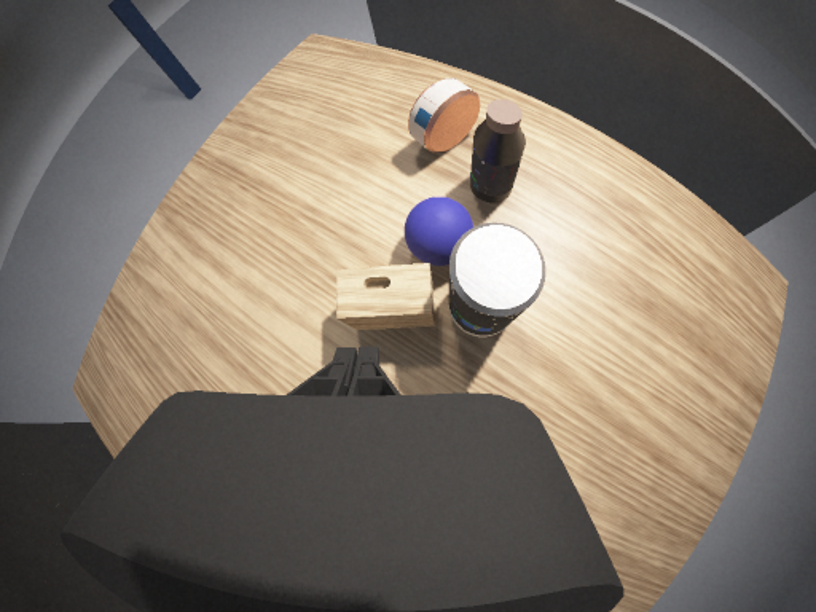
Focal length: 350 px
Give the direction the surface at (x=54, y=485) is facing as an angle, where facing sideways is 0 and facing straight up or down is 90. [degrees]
0 deg
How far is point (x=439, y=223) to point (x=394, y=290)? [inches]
3 inches
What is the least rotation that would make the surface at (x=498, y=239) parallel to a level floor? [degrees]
0 deg
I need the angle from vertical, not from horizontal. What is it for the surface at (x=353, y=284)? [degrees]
90 deg
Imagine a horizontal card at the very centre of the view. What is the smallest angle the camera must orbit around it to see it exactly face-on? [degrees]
13 deg
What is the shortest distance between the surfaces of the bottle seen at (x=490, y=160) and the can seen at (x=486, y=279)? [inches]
3 inches
